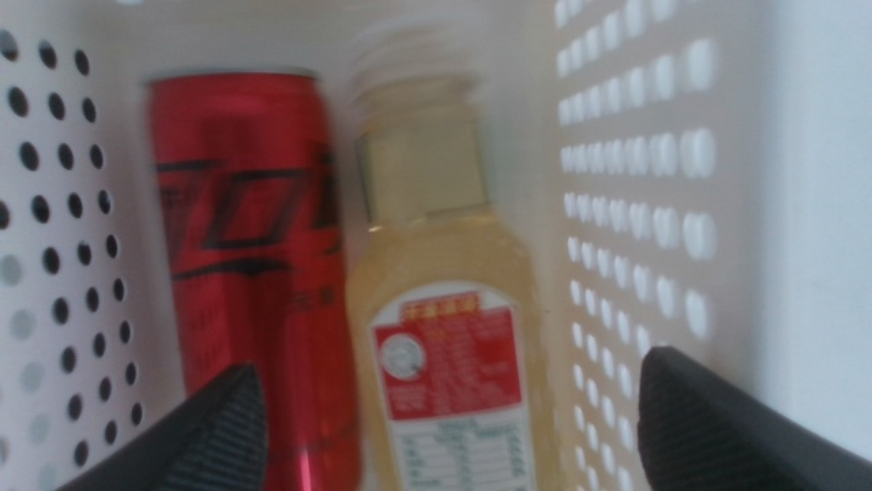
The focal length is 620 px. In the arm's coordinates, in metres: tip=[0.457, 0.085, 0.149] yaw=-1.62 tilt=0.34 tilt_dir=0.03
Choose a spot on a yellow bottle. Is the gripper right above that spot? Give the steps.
Yellow bottle: pixel (443, 340)
Going straight down, the gripper lands at: (461, 340)
Error right in the image ≈ -0.005 m
Error up in the image ≈ 0.000 m
Image right, in the arm's axes = (cos(yaw), sin(yaw)) = (cos(-1.62), sin(-1.62)) = (-0.049, -0.999)
Image up, in the arm's axes = (-sin(yaw), cos(yaw)) = (0.999, -0.049)
Move = error right × image right + error up × image up = -0.005 × (-0.049, -0.999) + 0.000 × (0.999, -0.049) = (0.000, 0.005) m
New position = tip + move = (0.457, 0.085) + (0.000, 0.005) = (0.457, 0.090) m
Distance to move = √(0.000² + 0.005²) = 0.005 m
Lined up (within 0.02 m)? 0.005 < 0.02, so yes
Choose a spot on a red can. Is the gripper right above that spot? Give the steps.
Red can: pixel (245, 259)
Going straight down, the gripper lands at: (461, 340)
Error right in the image ≈ -0.059 m
Error up in the image ≈ 0.025 m
Image right, in the arm's axes = (cos(yaw), sin(yaw)) = (cos(-1.62), sin(-1.62)) = (-0.049, -0.999)
Image up, in the arm's axes = (-sin(yaw), cos(yaw)) = (0.999, -0.049)
Move = error right × image right + error up × image up = -0.059 × (-0.049, -0.999) + 0.025 × (0.999, -0.049) = (0.028, 0.058) m
New position = tip + move = (0.457, 0.085) + (0.028, 0.058) = (0.485, 0.143) m
Distance to move = √(0.028² + 0.058²) = 0.064 m
Lined up (within 0.02 m)? 0.064 ≥ 0.02, so no
